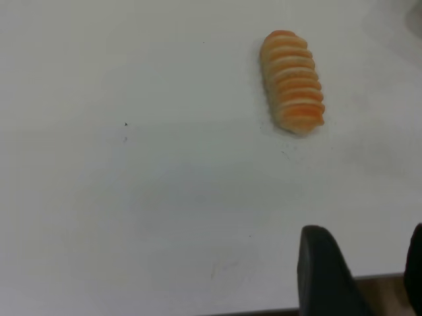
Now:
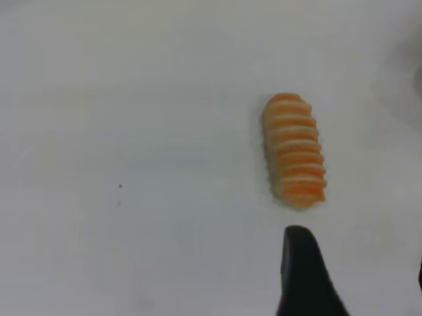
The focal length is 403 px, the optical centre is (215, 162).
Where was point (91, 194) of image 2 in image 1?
[98, 131]
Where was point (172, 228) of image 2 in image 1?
[178, 158]
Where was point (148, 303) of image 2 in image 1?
[158, 224]
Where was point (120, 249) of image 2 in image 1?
[128, 178]
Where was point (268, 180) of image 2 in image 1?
[268, 112]
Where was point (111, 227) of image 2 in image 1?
[119, 159]
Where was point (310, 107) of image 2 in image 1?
[305, 42]
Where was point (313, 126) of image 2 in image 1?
[309, 57]
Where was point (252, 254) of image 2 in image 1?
[256, 177]
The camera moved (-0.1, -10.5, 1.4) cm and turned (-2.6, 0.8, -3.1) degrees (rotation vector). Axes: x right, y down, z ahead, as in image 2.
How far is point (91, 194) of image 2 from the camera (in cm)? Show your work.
In image 1: (98, 131)
Lens distortion: small
Corrected for the turn = (98, 131) rotated by (2.6, -0.8, 3.1) degrees = (94, 106)
Parallax in y = 106 − 194 = -88 px
Pixels from centre = 106 − 162 = -56 px
Depth = (focal length × move down − pixels from centre × move ahead) / parallax = (403 × (-10.5) − (-56) × 1.4) / (-88) = (-4231.5 − (-78.4)) / (-88) = -4153.1 / (-88) = 47.2 cm
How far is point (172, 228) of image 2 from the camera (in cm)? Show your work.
In image 1: (178, 158)
Lens distortion: small
Corrected for the turn = (178, 158) rotated by (2.6, -0.8, 3.1) degrees = (173, 138)
Parallax in y = 138 − 228 = -90 px
Pixels from centre = 138 − 162 = -24 px
Depth = (focal length × move down − pixels from centre × move ahead) / parallax = (403 × (-10.5) − (-24) × 1.4) / (-90) = (-4231.5 − (-33.6)) / (-90) = -4197.9 / (-90) = 46.6 cm
